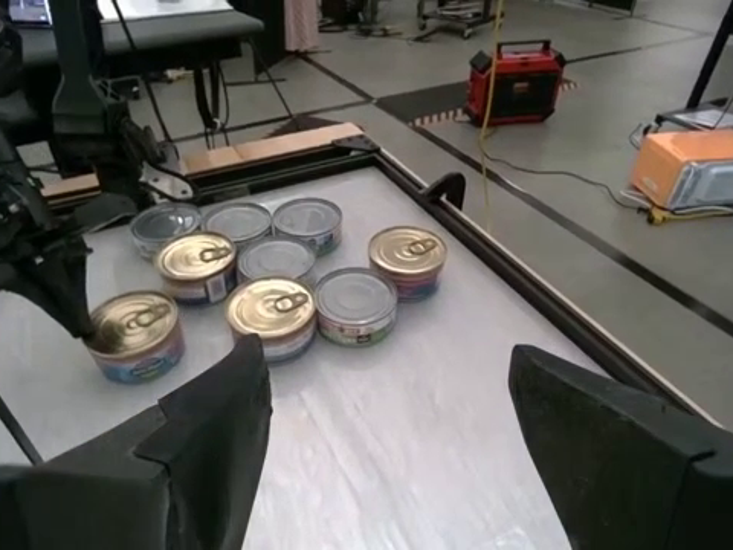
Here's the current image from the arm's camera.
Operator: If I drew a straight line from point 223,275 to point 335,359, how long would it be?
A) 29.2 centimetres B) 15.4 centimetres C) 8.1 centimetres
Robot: B
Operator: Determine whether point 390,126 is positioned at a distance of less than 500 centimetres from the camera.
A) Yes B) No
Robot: A
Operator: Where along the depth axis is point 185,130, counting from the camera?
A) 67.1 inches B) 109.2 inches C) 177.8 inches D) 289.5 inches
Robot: B
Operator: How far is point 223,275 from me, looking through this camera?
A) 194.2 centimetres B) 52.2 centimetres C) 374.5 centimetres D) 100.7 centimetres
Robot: B
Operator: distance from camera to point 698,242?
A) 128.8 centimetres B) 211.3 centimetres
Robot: B
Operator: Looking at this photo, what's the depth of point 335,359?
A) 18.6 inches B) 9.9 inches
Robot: A
